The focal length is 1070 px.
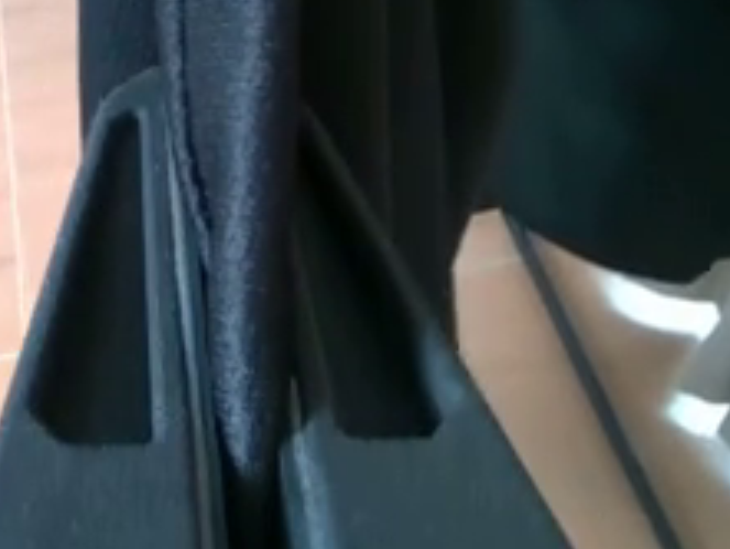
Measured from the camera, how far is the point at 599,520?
127.6cm

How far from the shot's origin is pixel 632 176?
61.4cm

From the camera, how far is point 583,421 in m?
1.34

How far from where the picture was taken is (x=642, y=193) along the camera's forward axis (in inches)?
24.54

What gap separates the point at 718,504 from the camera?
128.7 centimetres

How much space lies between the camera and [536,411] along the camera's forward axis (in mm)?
1344
